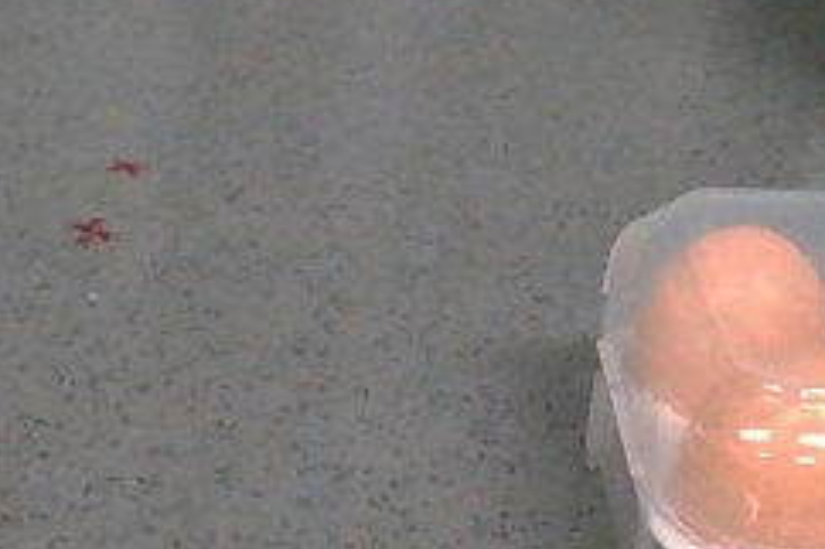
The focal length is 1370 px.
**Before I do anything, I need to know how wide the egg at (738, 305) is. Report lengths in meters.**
0.040 m

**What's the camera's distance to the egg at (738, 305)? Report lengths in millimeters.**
262 mm

